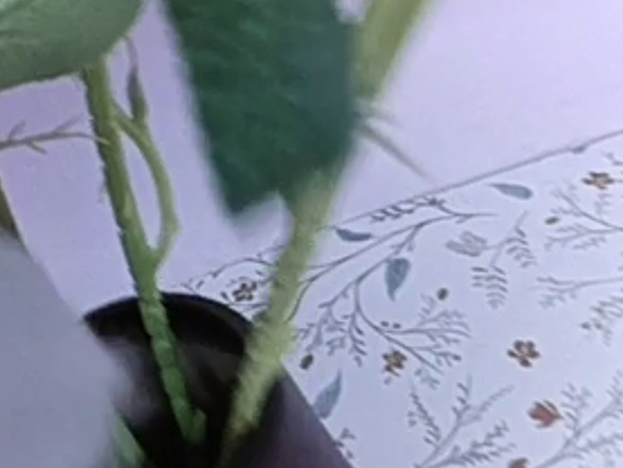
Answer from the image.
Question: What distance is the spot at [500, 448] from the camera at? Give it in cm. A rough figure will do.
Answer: The spot at [500, 448] is at a depth of 36 cm.

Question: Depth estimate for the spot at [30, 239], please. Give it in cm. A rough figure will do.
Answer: From the viewpoint of this photo, the spot at [30, 239] is 44 cm away.

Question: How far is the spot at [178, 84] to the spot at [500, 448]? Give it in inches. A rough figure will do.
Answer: distance from the spot at [178, 84] to the spot at [500, 448] is roughly 10 in

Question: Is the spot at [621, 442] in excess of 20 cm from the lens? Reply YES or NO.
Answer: YES

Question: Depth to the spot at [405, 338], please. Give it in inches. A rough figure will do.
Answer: The spot at [405, 338] has a depth from the camera of 17 in.

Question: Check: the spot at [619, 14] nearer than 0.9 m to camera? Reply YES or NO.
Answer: YES

